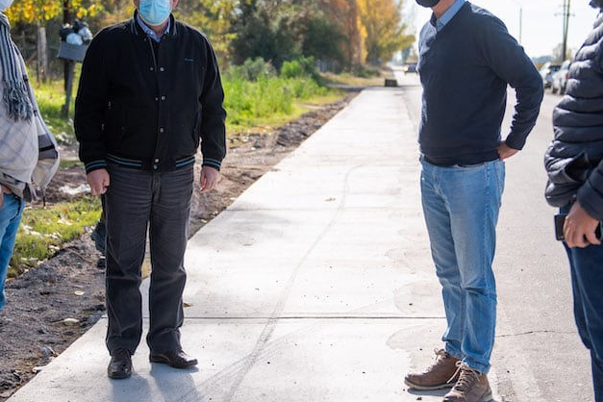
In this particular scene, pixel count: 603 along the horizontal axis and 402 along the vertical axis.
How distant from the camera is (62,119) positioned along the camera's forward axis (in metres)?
17.3

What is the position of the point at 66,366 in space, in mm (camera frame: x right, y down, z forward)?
(-1280, 904, 4777)

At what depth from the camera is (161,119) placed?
15.0 feet

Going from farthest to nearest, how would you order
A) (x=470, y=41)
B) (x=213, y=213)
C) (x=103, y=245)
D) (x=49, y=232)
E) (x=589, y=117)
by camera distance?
(x=213, y=213), (x=49, y=232), (x=103, y=245), (x=470, y=41), (x=589, y=117)

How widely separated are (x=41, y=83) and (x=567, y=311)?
22678 millimetres

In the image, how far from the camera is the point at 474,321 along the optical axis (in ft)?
14.2

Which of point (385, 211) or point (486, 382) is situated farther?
point (385, 211)

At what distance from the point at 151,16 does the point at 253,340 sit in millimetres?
2001

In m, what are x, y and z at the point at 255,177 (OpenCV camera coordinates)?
(-0.68, -0.35, 12.89)

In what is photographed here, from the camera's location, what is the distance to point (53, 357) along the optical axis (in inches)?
201

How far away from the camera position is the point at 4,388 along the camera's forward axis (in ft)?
15.0

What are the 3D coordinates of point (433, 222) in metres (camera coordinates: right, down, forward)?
(0.67, 0.11, 4.49)

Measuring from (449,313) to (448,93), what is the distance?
1134mm

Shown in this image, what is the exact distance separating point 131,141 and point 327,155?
35.1 feet

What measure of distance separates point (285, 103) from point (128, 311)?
22777mm

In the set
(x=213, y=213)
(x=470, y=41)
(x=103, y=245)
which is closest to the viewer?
(x=470, y=41)

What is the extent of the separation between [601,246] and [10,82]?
2.47 m

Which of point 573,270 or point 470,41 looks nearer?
point 573,270

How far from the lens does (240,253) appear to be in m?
7.52

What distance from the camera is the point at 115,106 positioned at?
4598 mm

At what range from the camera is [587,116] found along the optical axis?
316 centimetres

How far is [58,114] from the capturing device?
1808 cm

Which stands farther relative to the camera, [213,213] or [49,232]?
[213,213]
